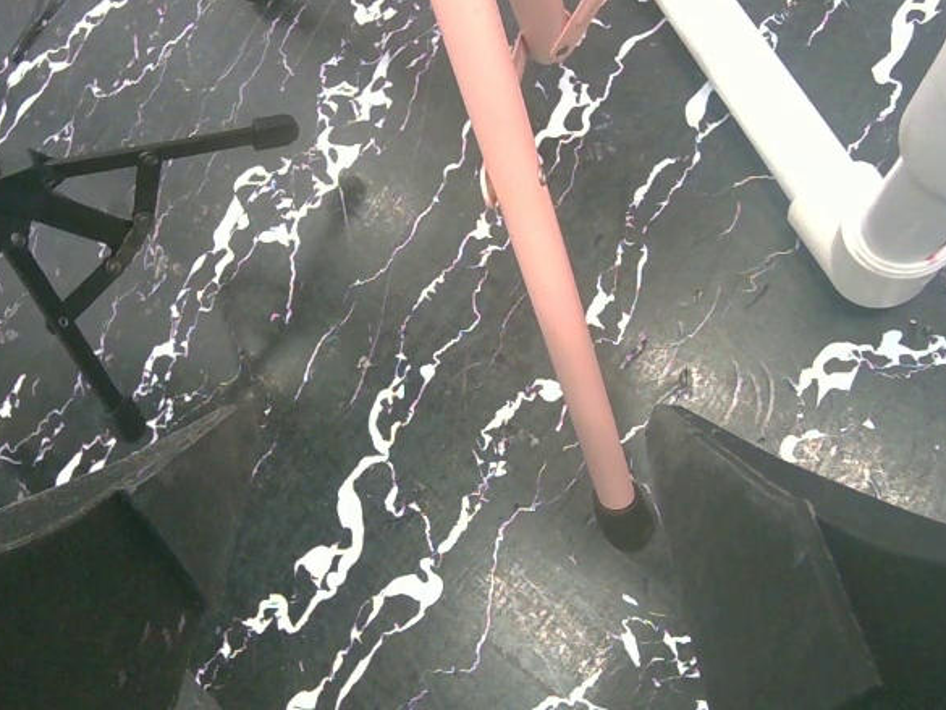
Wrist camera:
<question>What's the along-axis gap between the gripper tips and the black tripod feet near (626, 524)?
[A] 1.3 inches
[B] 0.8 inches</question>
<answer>[A] 1.3 inches</answer>
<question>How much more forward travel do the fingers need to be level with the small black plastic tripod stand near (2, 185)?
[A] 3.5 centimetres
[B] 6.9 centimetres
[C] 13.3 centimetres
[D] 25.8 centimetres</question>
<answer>[C] 13.3 centimetres</answer>
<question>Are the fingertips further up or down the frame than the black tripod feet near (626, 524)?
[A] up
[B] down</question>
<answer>[A] up</answer>
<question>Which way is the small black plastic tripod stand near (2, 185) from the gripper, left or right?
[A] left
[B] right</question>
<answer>[A] left</answer>
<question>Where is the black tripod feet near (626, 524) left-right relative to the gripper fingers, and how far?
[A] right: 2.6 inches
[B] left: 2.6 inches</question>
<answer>[A] right: 2.6 inches</answer>
